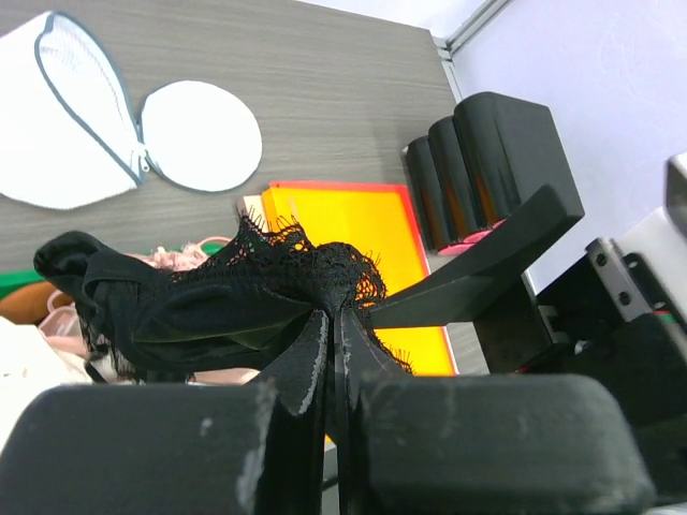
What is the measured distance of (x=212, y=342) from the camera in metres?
0.178

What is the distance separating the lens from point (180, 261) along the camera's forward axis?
14.72 inches

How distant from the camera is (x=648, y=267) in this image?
0.174 m

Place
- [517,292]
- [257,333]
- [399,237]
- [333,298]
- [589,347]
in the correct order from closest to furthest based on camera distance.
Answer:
[333,298], [257,333], [589,347], [517,292], [399,237]

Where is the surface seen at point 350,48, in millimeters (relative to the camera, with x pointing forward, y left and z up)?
(754, -11, 380)

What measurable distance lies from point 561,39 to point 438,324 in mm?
782

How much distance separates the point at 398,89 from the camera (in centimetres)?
78.9

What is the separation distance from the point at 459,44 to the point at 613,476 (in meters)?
1.075

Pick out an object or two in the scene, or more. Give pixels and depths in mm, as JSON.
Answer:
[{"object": "bra", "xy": [236, 290], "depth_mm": 154}]

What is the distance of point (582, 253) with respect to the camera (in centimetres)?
81.4

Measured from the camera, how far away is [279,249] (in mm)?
148

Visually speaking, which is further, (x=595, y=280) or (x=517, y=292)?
(x=517, y=292)

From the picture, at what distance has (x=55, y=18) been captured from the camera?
412 mm

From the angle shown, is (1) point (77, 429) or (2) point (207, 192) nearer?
(1) point (77, 429)

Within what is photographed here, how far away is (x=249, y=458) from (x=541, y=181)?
0.654 m

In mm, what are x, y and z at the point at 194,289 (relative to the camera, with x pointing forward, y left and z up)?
(162, 58, -11)

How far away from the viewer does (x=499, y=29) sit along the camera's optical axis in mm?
878
